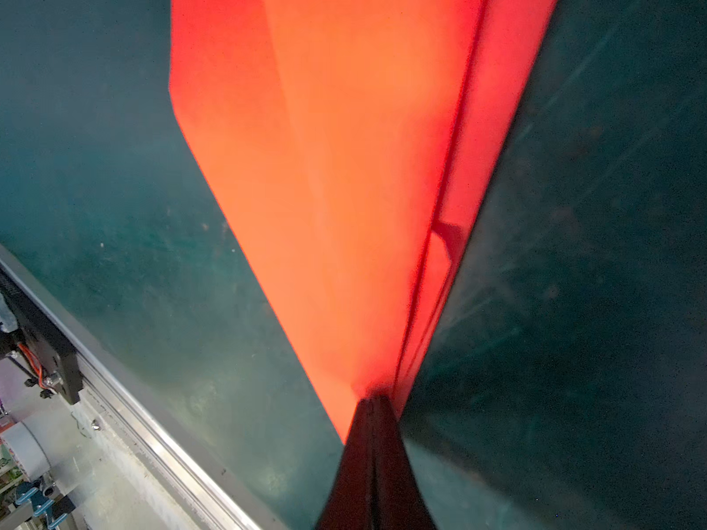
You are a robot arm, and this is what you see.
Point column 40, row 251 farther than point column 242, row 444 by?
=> 0.052 m
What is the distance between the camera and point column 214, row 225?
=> 0.101 m
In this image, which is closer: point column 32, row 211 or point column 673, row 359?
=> point column 673, row 359
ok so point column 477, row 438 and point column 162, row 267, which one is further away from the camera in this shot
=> point column 162, row 267
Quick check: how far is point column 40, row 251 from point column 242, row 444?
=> 0.181 m
